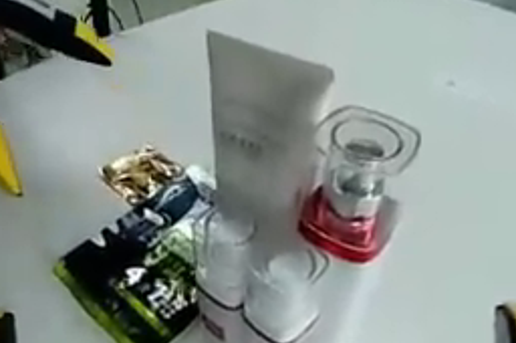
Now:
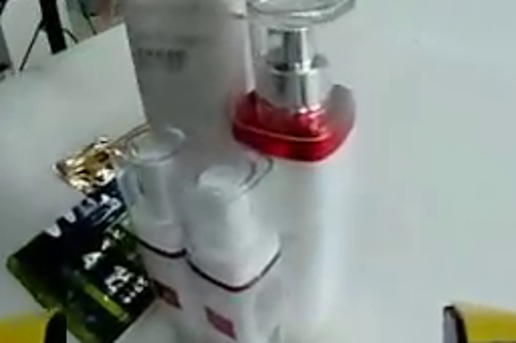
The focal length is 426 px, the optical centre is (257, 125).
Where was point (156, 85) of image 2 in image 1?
[233, 167]
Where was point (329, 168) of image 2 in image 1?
[372, 266]
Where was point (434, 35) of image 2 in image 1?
[469, 78]
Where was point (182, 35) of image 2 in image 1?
[265, 135]
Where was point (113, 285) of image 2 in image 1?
[156, 301]
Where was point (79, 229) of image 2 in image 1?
[123, 241]
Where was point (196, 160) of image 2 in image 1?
[266, 246]
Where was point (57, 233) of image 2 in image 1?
[102, 243]
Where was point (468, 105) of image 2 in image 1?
[490, 163]
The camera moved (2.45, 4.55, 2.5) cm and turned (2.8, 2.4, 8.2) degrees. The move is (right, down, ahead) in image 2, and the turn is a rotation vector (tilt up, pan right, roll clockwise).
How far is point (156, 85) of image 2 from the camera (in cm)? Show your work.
Same point in image 1: (233, 167)
Lens distortion: small
Without the rotation = (233, 167) rotated by (-2.8, -2.4, -8.2) degrees = (223, 193)
Parallax in y = 193 − 85 = 108 px
Pixels from centre = 193 − 125 = 68 px
Depth = (focal length × move down − pixels from centre × move ahead) ÷ parallax = (426 × 4.55 − 68 × 2.5) ÷ 108 = (1938.3 − 170) ÷ 108 = 1768.3 ÷ 108 = 16.4 cm
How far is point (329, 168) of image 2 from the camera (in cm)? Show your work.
Same point in image 1: (372, 266)
Lens distortion: too large to triangulate
Depth by eye ≈ 13.9 cm
